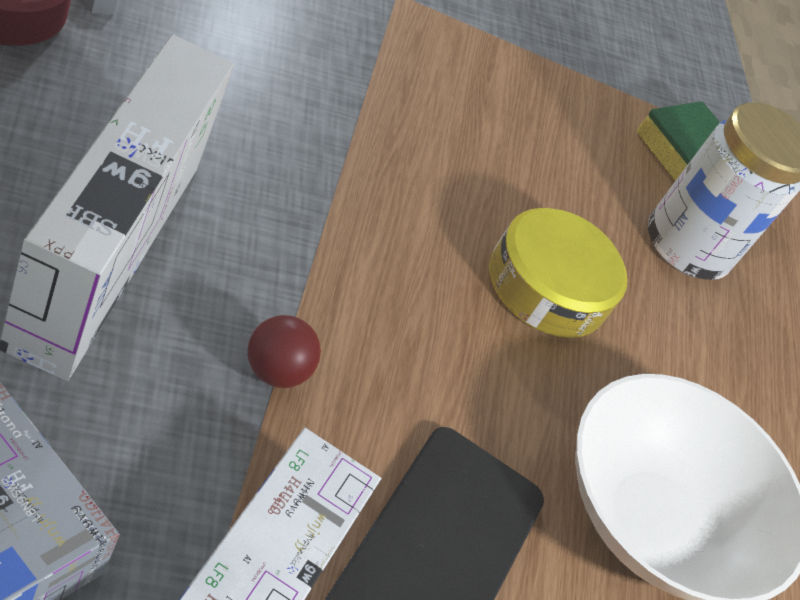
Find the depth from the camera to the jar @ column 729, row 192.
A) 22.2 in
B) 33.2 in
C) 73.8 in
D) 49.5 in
B)
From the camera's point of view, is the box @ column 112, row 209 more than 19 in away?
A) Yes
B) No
A)
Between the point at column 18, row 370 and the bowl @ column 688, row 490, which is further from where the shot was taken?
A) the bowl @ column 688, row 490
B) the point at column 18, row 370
A)
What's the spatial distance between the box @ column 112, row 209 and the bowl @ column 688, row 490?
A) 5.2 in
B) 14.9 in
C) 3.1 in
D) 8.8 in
B)
